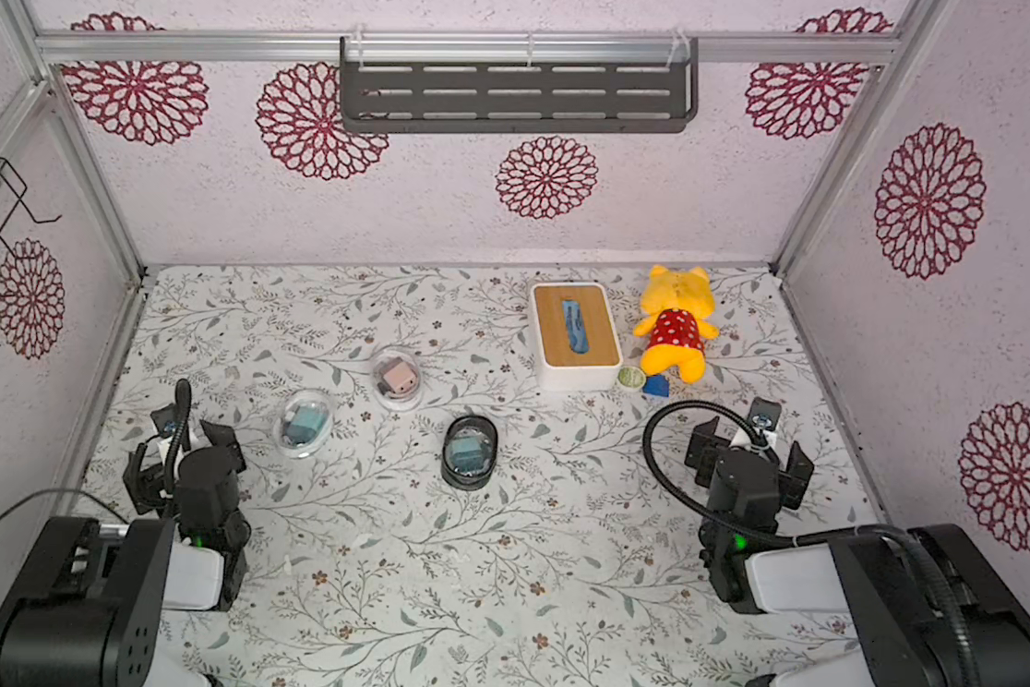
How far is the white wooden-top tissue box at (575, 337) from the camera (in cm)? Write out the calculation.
Edge pixels: (531, 337), (619, 337)
True size ≈ 13.9 cm
Size in pixels = 619 - 531 = 88 px
Focal length ≈ 690 px
Depth = focal length × true size / size in pixels = 690 × 13.9 / 88 = 109.0 cm
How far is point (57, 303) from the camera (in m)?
1.046
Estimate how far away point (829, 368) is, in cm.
115.9
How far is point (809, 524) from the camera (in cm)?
93.7
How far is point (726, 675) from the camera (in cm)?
81.4
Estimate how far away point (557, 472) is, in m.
0.978
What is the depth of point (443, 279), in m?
1.226
